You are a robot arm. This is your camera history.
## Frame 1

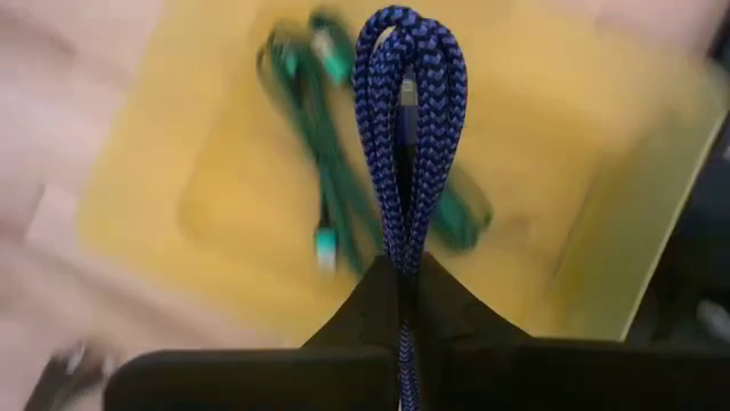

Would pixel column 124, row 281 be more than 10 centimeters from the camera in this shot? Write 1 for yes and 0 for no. 1
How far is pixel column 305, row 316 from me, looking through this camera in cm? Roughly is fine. about 23 centimeters
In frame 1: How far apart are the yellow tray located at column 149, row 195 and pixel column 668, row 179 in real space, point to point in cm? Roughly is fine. about 31 centimeters
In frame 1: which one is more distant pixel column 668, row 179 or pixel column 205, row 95 pixel column 205, row 95
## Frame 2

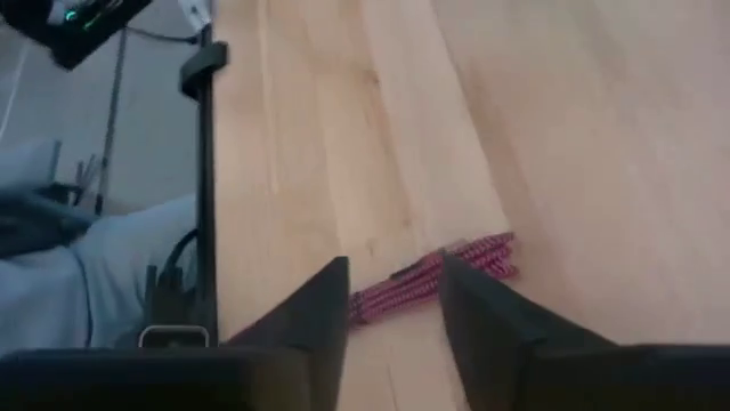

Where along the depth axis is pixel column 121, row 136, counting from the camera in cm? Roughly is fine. about 209 centimeters
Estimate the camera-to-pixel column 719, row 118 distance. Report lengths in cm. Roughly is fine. about 15 centimeters
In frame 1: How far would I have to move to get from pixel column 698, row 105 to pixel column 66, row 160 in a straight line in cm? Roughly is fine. about 40 centimeters
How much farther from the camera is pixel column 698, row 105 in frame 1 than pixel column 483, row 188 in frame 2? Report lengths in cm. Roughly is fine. 3 centimeters
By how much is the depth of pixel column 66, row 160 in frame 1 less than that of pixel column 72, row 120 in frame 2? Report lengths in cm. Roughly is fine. 223 centimeters
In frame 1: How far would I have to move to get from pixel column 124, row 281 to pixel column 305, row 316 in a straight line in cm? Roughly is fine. about 12 centimeters
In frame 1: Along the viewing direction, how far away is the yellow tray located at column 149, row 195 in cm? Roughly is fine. about 24 centimeters
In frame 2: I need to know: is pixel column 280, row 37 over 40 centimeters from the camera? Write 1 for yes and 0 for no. 0
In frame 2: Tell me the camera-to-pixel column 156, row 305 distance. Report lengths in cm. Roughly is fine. about 23 centimeters
